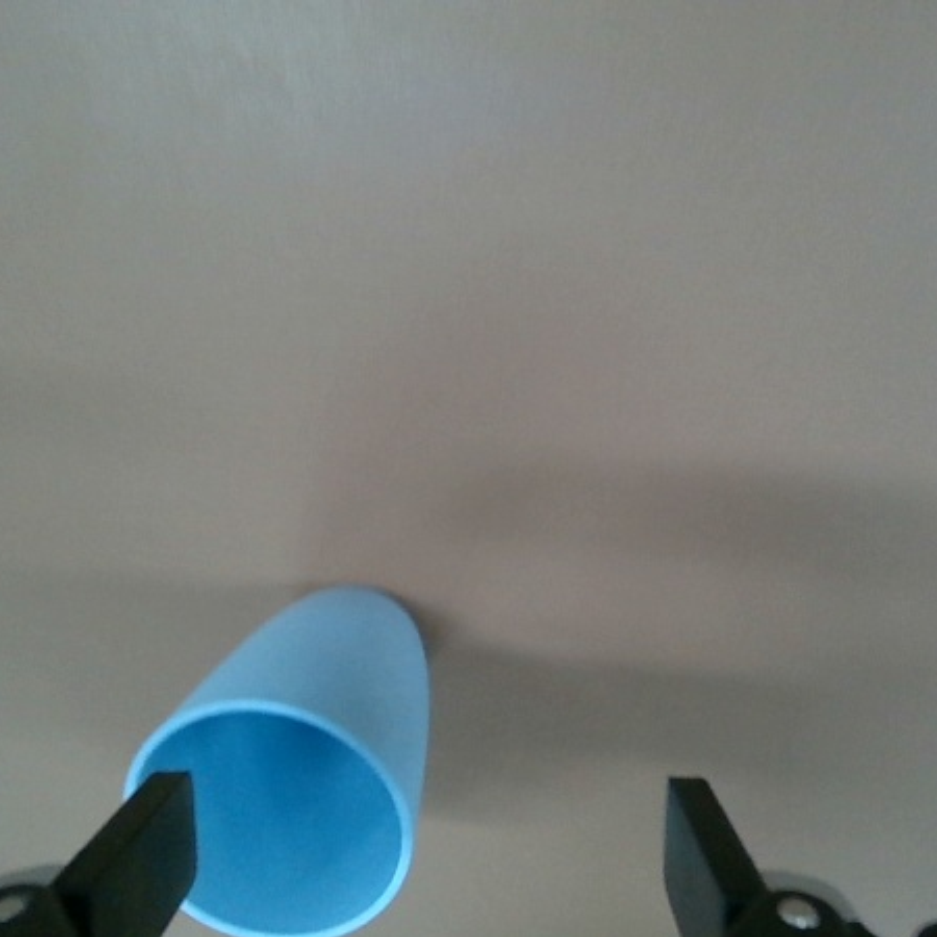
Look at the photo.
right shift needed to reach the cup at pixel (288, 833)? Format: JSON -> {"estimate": false}
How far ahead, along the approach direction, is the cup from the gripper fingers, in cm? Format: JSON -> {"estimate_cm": 7.8}
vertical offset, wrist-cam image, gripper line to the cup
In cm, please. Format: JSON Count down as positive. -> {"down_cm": 5.2}
